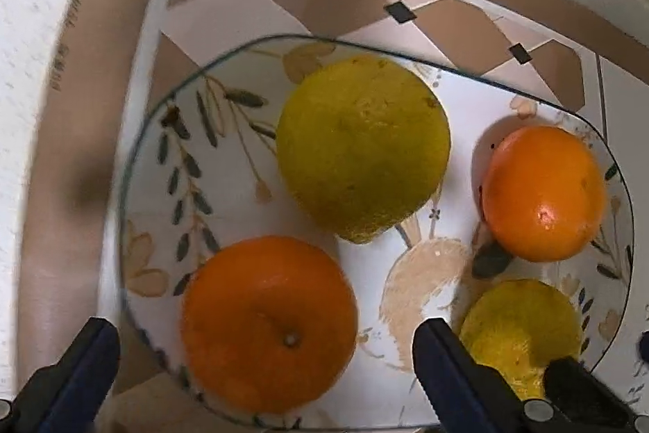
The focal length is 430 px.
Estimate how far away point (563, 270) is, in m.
0.20
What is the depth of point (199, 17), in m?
0.18
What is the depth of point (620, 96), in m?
0.22
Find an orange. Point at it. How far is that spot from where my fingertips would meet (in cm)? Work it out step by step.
Where the fingertips would meet: pixel (262, 314), depth ≈ 13.1 cm
Orange: pixel (270, 311), depth ≈ 12.5 cm
Forward = object depth − fingertip depth = 12.5 − 13.1 = -0.6 cm
Right of the fingertips ≈ 0.2 cm
Down from the fingertips ≈ -0.3 cm
Straight-line distance = √(forward² + right² + down²) = √((-0.6)² + 0.2² + (-0.3)²) = 0.7 cm
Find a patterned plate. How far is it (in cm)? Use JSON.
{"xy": [200, 185], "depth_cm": 16.9}
